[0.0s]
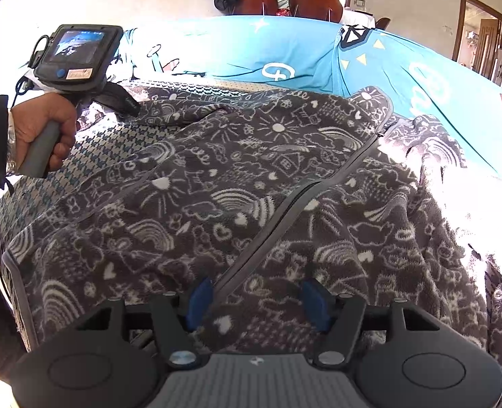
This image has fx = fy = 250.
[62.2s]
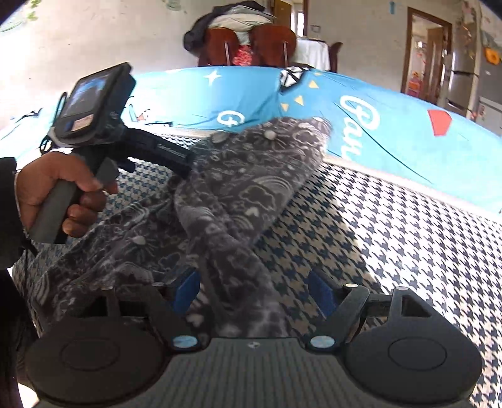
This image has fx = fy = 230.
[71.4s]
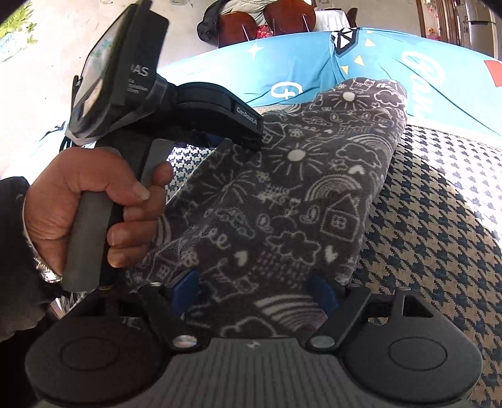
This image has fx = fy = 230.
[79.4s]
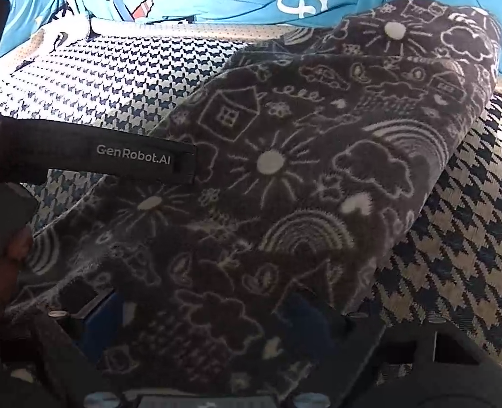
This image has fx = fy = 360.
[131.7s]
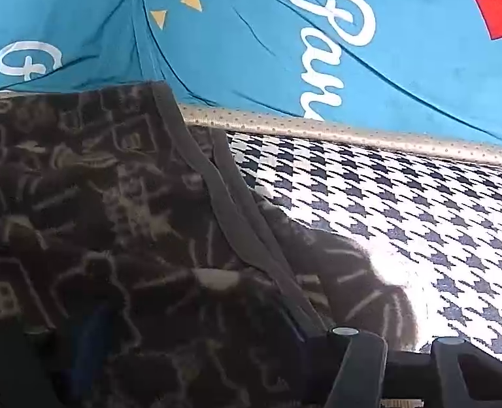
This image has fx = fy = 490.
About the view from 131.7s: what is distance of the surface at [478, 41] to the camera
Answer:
41.8 cm
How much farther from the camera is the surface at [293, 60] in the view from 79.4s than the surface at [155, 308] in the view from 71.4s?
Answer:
18.4 cm
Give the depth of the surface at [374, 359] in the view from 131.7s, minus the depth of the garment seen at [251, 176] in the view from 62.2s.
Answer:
-20.8 cm
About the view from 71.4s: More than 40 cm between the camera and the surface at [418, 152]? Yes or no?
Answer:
no
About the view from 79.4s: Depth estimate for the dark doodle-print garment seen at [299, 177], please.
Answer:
17.9 cm
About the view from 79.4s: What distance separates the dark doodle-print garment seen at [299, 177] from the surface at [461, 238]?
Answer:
11.3 cm
